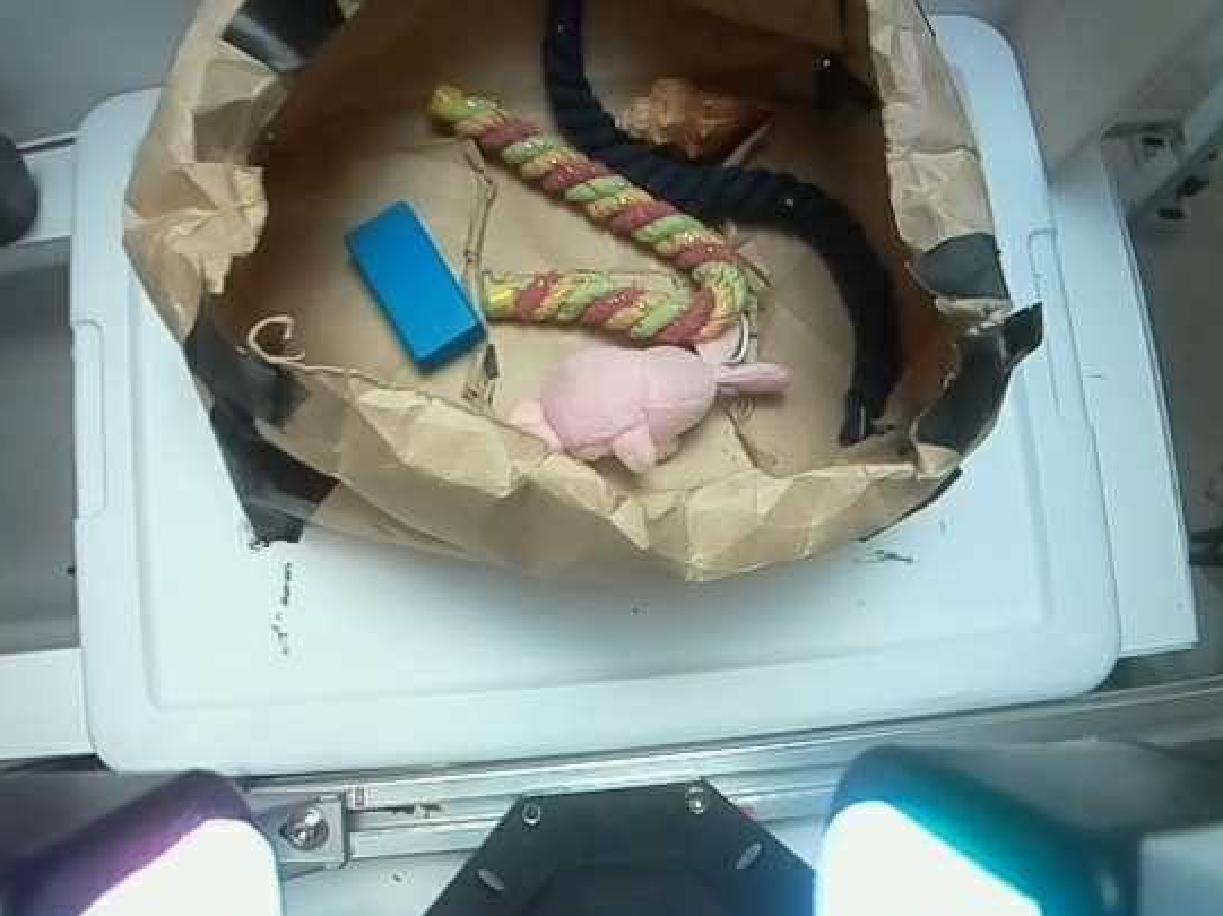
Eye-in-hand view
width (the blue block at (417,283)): 3.1 cm
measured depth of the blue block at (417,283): 28.8 cm
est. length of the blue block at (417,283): 6.7 cm
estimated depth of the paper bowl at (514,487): 19.2 cm
